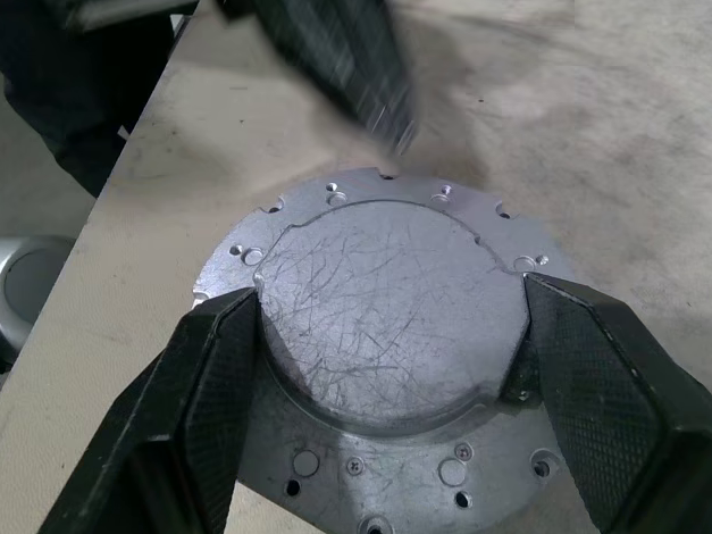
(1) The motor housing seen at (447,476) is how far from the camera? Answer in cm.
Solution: Around 8.2 cm
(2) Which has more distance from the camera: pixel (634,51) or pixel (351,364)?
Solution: Pixel (634,51)
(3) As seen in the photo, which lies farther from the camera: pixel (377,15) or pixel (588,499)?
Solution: Pixel (377,15)
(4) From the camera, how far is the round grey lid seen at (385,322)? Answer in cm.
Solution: Around 9.4 cm
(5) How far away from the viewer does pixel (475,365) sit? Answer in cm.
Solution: Around 8.8 cm
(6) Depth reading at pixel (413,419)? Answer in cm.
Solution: Around 8.3 cm
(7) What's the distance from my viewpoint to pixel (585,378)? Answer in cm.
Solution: Around 7.5 cm
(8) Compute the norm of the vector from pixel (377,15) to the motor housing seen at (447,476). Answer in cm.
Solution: Around 10.4 cm
